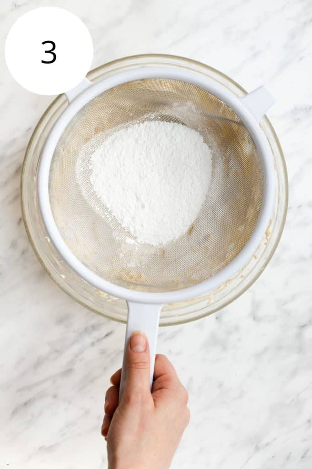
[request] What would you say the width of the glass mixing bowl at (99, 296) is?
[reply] 257 millimeters.
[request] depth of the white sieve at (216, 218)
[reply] 699 millimeters.
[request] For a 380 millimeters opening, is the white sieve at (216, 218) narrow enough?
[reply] Yes.
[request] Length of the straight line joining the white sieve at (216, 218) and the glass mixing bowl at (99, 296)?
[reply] 135 millimeters.
